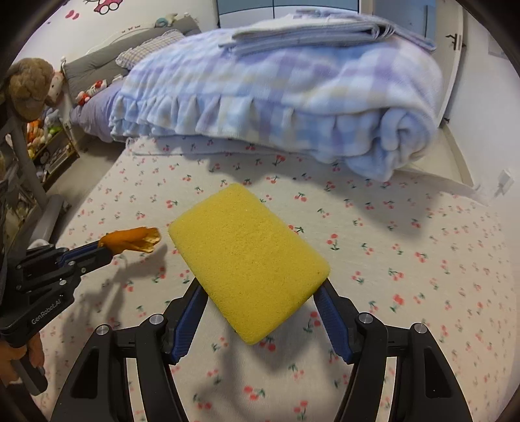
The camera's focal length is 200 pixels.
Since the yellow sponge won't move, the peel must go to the right in the image to meet it.
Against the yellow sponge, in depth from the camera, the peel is farther.
